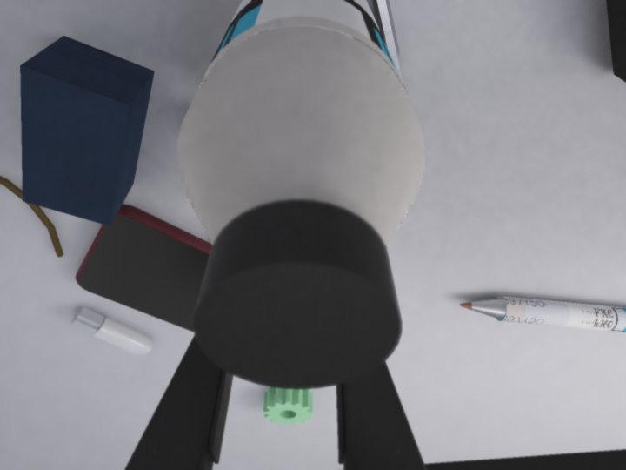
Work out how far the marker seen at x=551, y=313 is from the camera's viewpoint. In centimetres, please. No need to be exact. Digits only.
26
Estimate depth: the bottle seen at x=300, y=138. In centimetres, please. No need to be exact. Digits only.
7
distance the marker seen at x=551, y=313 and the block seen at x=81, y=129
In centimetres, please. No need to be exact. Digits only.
27
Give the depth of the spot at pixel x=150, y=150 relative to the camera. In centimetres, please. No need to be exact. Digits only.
20
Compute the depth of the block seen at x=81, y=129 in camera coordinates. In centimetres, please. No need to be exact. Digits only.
16
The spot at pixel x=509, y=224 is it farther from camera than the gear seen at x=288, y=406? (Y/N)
N.
